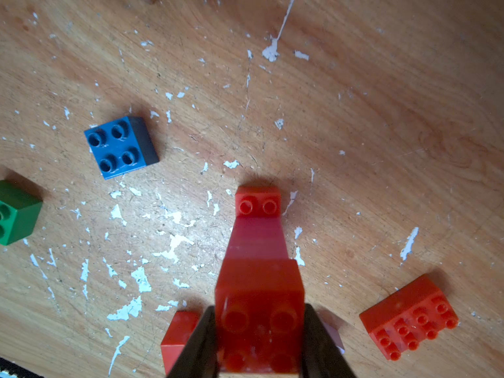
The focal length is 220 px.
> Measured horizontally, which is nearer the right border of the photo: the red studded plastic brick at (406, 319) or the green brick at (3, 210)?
The red studded plastic brick.
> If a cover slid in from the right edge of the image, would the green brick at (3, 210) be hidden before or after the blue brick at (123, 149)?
After.
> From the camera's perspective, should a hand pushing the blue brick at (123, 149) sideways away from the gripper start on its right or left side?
Right.
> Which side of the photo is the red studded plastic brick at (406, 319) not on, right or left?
Left.
